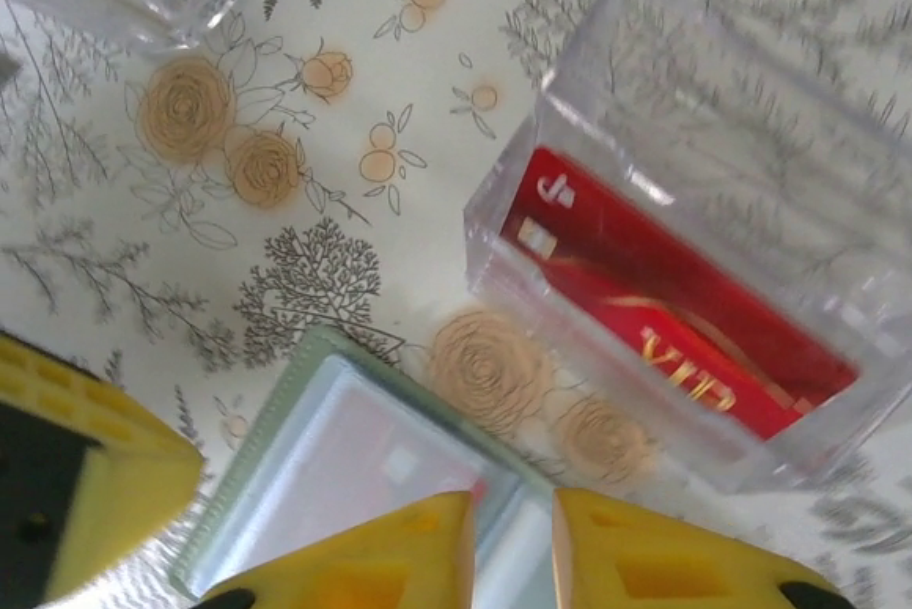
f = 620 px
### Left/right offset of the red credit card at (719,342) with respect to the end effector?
Right: 0.05 m.

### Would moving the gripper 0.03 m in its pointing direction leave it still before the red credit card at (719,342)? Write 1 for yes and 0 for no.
1

